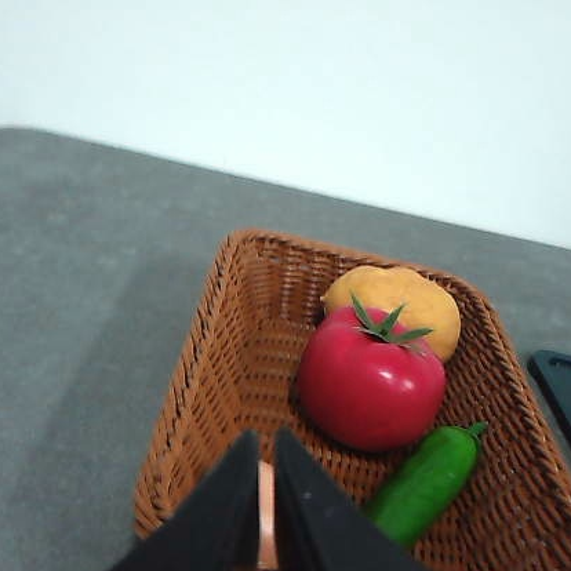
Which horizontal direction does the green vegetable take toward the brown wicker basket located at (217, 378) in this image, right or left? left
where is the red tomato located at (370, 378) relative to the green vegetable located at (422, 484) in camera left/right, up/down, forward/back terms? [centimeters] left: 2.3 cm, up: 5.0 cm and forward: 1.8 cm
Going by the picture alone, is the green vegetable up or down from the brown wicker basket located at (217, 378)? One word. down
